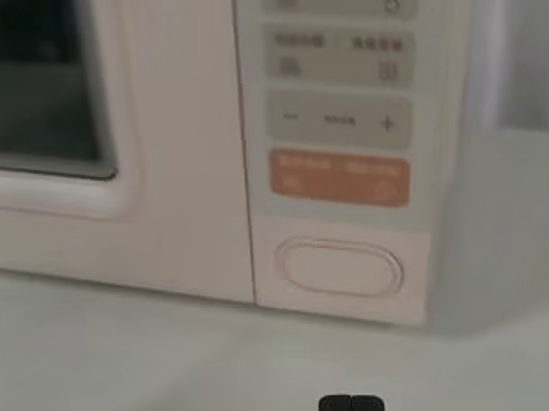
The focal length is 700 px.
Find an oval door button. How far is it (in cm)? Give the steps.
Pixel: (330, 266)
Edge pixels: (279, 263), (402, 274)
Size in the image = √((402 - 279)² + (274 - 263)²) = 123 px
Physical size ≈ 5.6 cm
Distance from the camera = focal length · physical size / size in the image = 700 · 5.6 / 123 = 31.9 cm
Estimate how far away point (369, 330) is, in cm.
34.0
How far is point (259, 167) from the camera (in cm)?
29.9
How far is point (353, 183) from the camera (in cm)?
29.2
